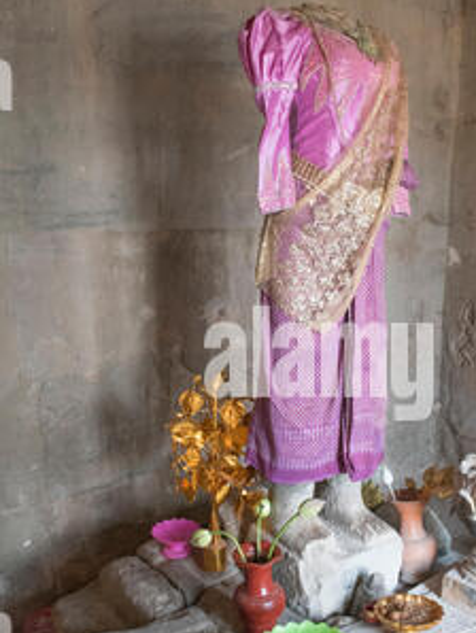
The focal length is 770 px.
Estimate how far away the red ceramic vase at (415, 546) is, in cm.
262.9
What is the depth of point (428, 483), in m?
2.645
